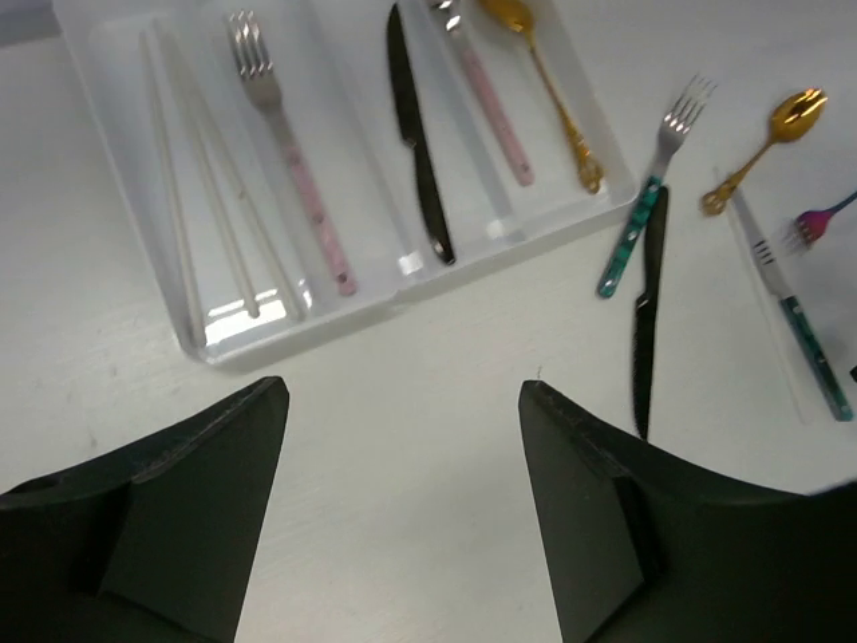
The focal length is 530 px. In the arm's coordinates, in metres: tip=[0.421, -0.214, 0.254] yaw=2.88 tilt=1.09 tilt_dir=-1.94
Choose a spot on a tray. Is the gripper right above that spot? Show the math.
Tray: pixel (308, 335)
Going straight down, the gripper lands at: (347, 415)
Gap right in the image ≈ -0.029 m
Gap up in the image ≈ 0.053 m
Image right, in the arm's axes = (cos(yaw), sin(yaw)) = (cos(2.88), sin(2.88)) = (-0.966, 0.259)
Image up, in the arm's axes = (-sin(yaw), cos(yaw)) = (-0.259, -0.966)
Move = gap right · image right + gap up · image up = -0.029 · (-0.966, 0.259) + 0.053 · (-0.259, -0.966) = (0.014, -0.059) m
New position = tip + move = (0.421, -0.214) + (0.014, -0.059) = (0.435, -0.273) m
Distance to move = √(0.014² + (-0.059)²) = 0.061 m
Lined up (within 0.02 m)? 0.061 ≥ 0.02, so no
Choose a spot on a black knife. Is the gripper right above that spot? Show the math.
Black knife: pixel (418, 134)
Going straight down, the gripper lands at: (347, 415)
Gap right in the image ≈ 0.045 m
Gap up in the image ≈ 0.211 m
Image right, in the arm's axes = (cos(yaw), sin(yaw)) = (cos(2.88), sin(2.88)) = (-0.966, 0.259)
Image up, in the arm's axes = (-sin(yaw), cos(yaw)) = (-0.259, -0.966)
Move = gap right · image right + gap up · image up = 0.045 · (-0.966, 0.259) + 0.211 · (-0.259, -0.966) = (-0.098, -0.192) m
New position = tip + move = (0.421, -0.214) + (-0.098, -0.192) = (0.323, -0.406) m
Distance to move = √((-0.098)² + (-0.192)²) = 0.216 m
Lined up (within 0.02 m)? 0.216 ≥ 0.02, so no
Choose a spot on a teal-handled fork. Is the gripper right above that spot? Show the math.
Teal-handled fork: pixel (642, 221)
Going straight down, the gripper lands at: (347, 415)
Gap right in the image ≈ 0.230 m
Gap up in the image ≈ 0.158 m
Image right, in the arm's axes = (cos(yaw), sin(yaw)) = (cos(2.88), sin(2.88)) = (-0.966, 0.259)
Image up, in the arm's axes = (-sin(yaw), cos(yaw)) = (-0.259, -0.966)
Move = gap right · image right + gap up · image up = 0.230 · (-0.966, 0.259) + 0.158 · (-0.259, -0.966) = (-0.263, -0.093) m
New position = tip + move = (0.421, -0.214) + (-0.263, -0.093) = (0.158, -0.307) m
Distance to move = √((-0.263)² + (-0.093)²) = 0.279 m
Lined up (within 0.02 m)? 0.279 ≥ 0.02, so no
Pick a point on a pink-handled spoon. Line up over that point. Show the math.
Pink-handled spoon: pixel (493, 101)
Going straight down, the gripper lands at: (347, 415)
Gap right in the image ≈ 0.104 m
Gap up in the image ≈ 0.245 m
Image right, in the arm's axes = (cos(yaw), sin(yaw)) = (cos(2.88), sin(2.88)) = (-0.966, 0.259)
Image up, in the arm's axes = (-sin(yaw), cos(yaw)) = (-0.259, -0.966)
Move = gap right · image right + gap up · image up = 0.104 · (-0.966, 0.259) + 0.245 · (-0.259, -0.966) = (-0.164, -0.210) m
New position = tip + move = (0.421, -0.214) + (-0.164, -0.210) = (0.257, -0.424) m
Distance to move = √((-0.164)² + (-0.210)²) = 0.266 m
Lined up before the move (within 0.02 m)? 0.266 ≥ 0.02, so no
